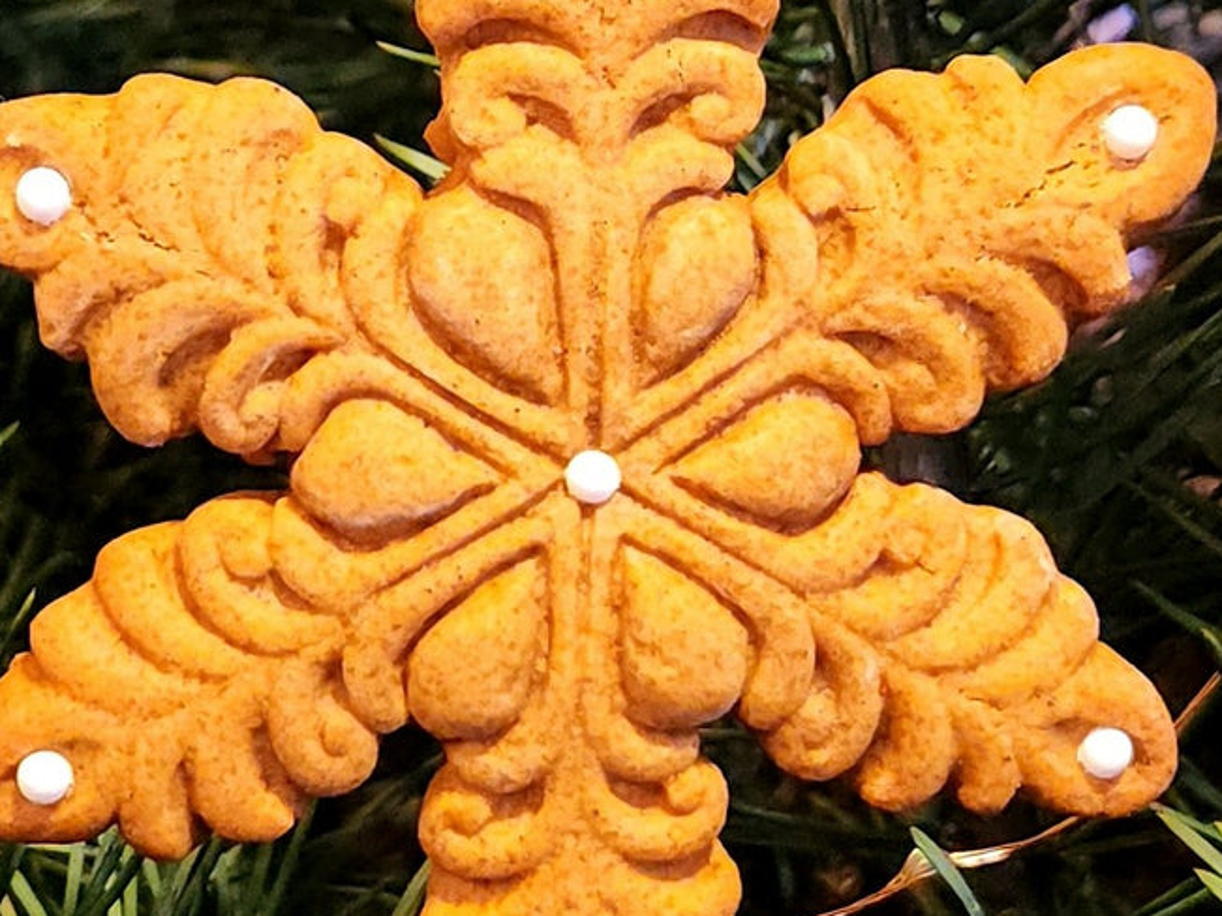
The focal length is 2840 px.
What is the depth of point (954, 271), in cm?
19.4
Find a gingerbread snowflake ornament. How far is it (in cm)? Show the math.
Pixel: (579, 442)
Edges: (273, 836), (973, 59)
Apparent size = sqrt((973 - 273)**2 + (836 - 59)**2) = 1046 px
Physical size ~ 7.1 cm
Distance = focal length * physical size / apparent size = 2840 * 7.1 / 1046 = 19.3 cm
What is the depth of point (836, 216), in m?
0.196
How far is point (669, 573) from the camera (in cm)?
19.4
